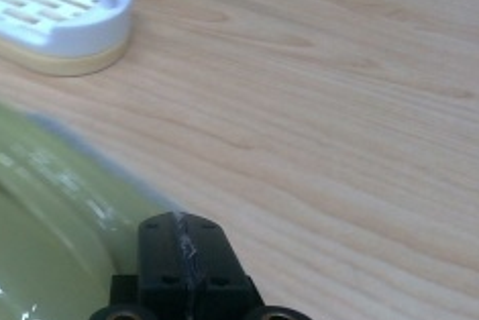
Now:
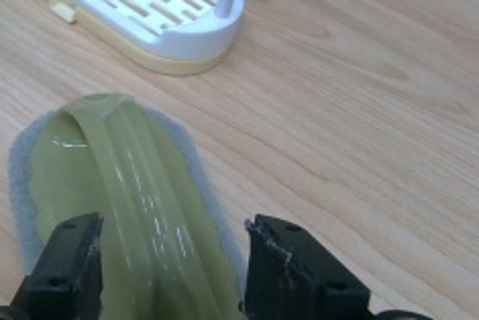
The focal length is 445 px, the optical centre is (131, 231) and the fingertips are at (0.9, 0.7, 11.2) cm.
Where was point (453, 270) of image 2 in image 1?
[397, 213]
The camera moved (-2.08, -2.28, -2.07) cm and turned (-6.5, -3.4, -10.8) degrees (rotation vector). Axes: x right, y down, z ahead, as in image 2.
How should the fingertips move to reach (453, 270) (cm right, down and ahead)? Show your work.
Same point in image 1: (397, 213)
Lens distortion: small
With the camera's turn undone = (397, 213) rotated by (6.5, 3.4, 10.8) degrees = (439, 216)
Shift in y = 216 - 270 = -54 px
Pixels from centre = 216 - 231 = -15 px
Depth = (focal length × move down - pixels from centre × move ahead) / shift = (445 × (-2.28) - (-15) × (-2.07)) / (-54) = (-1014.6 - 31.05) / (-54) = -1045.65 / (-54) = 19.4 cm
Right of the camera = (x - centre x) × depth / focal length = (453 - 131) × 19.4 / 445 = 14.0 cm
Down from the camera = (y - centre y) × depth / focal length = (270 - 231) × 19.4 / 445 = 1.7 cm
From the fingertips = (right, down, depth) - fingertips = (14.0, 1.7, 19.4) - (0.9, 0.7, 11.2) = (13.1, 1.0, 8.2) cm
Between the fingers? no
